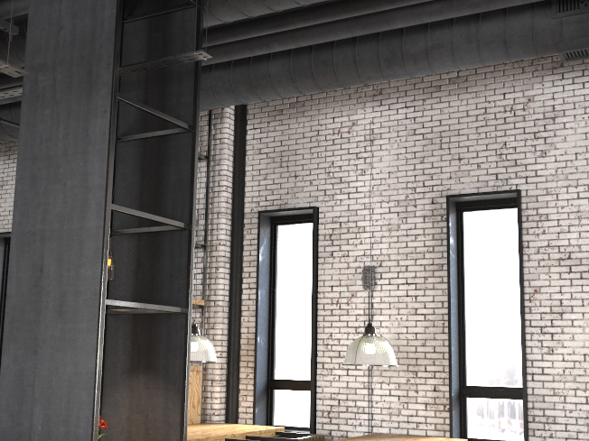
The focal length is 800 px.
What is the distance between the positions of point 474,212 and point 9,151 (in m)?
7.36

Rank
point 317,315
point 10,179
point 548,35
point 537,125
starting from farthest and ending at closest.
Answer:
point 10,179 > point 317,315 > point 537,125 > point 548,35

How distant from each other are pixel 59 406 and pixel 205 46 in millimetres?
4055

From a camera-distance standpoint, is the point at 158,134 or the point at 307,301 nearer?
the point at 158,134

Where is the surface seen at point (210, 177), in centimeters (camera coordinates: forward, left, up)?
(999, 106, 54)

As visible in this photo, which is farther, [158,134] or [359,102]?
[359,102]

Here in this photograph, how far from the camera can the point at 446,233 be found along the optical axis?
8.90 meters

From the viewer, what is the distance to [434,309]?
8.82m

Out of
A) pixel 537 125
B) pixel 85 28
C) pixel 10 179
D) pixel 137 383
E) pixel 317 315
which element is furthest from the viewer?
pixel 10 179

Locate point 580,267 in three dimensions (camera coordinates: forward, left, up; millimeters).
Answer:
(8168, -2898, -477)

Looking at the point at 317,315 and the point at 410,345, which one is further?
the point at 317,315

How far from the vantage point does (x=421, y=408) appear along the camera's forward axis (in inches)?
342

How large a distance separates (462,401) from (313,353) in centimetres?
178

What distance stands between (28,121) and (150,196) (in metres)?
1.11

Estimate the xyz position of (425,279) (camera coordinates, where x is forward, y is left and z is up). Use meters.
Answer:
(8.91, -1.46, -0.65)

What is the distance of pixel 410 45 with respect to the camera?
762 cm

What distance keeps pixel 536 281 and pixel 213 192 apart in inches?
160

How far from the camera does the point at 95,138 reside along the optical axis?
5.28 meters

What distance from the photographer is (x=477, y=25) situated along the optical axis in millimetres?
7307

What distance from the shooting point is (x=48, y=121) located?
551cm

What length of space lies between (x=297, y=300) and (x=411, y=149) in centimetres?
235

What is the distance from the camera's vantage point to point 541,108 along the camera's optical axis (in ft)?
28.3

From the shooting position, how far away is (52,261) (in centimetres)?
528
